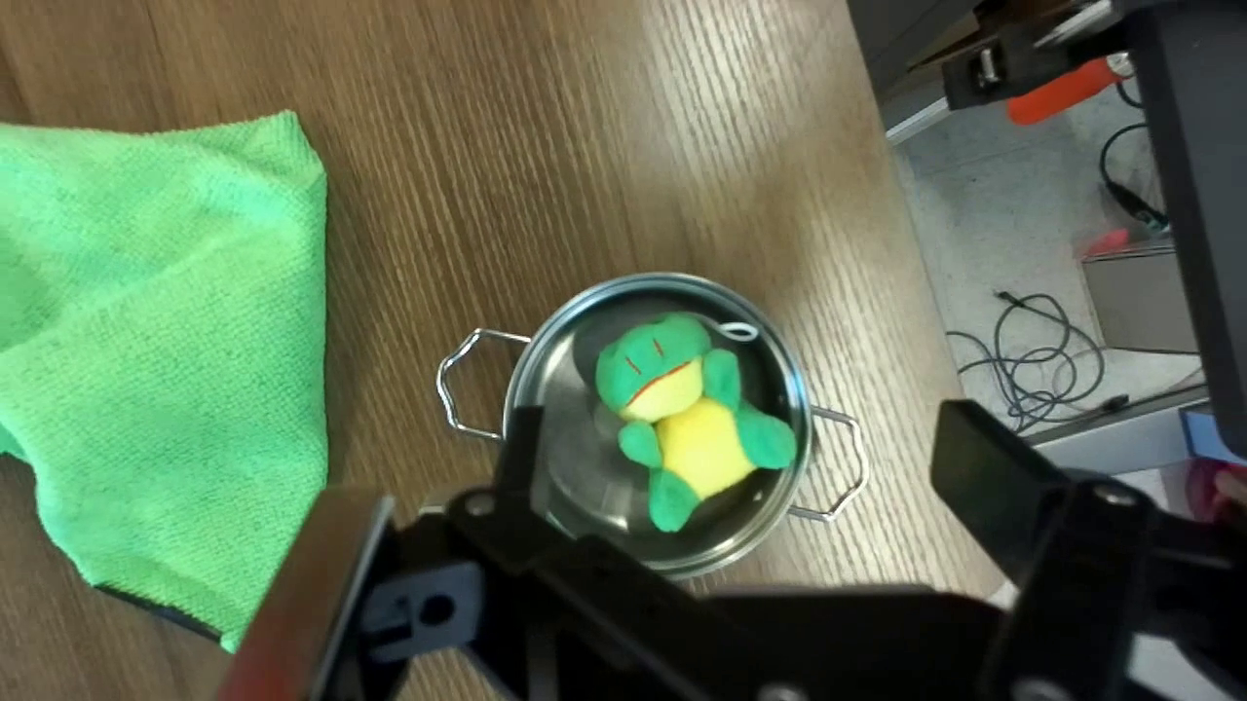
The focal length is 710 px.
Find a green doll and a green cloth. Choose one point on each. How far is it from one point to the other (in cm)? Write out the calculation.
Green doll: pixel (702, 438), depth ≈ 23.7 cm
Green cloth: pixel (175, 330), depth ≈ 22.5 cm
Offset across the image ≈ 17.1 cm
Depth offset = 23.7 - 22.5 = 1.2 cm
Straight-line distance = √(offset across the image² + depth offset²) = √(17.1² + 1.2²) = 17.1 cm
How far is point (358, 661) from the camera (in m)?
0.086
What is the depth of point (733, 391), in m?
0.244
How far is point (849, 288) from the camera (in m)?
0.271
